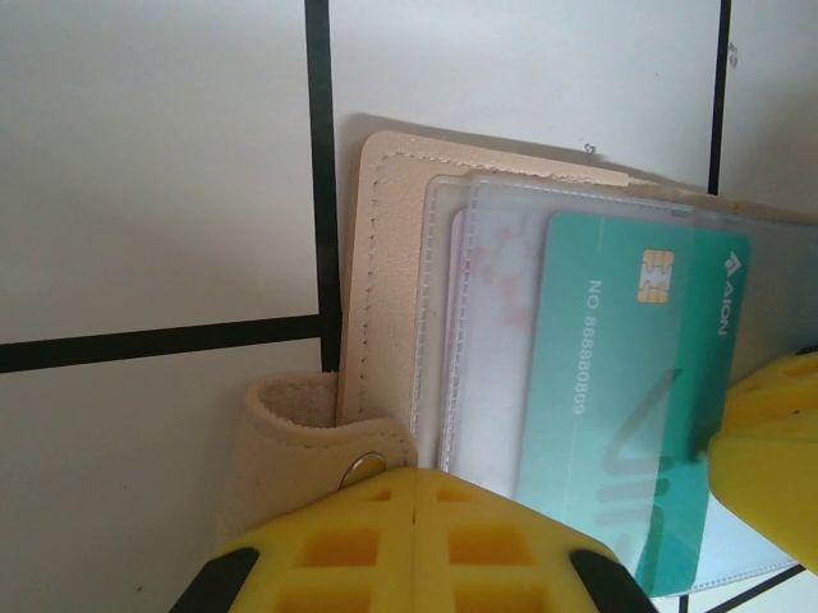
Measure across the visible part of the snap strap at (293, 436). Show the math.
True size ~ 2.1 cm
Endpoints: (269, 378), (319, 499)
Size in the image = sqrt((319 - 269)**2 + (499 - 378)**2) = 131 px
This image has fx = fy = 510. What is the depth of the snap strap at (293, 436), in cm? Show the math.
Depth = focal length * true size / size in the image = 510 * 2.1 / 131 = 8.2 cm
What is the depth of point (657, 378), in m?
0.11
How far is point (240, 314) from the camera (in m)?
0.08
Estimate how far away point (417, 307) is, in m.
0.09
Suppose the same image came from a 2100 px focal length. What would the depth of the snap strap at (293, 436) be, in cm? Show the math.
Depth = focal length * true size / size in the image = 2100 * 2.1 / 131 = 33.7 cm
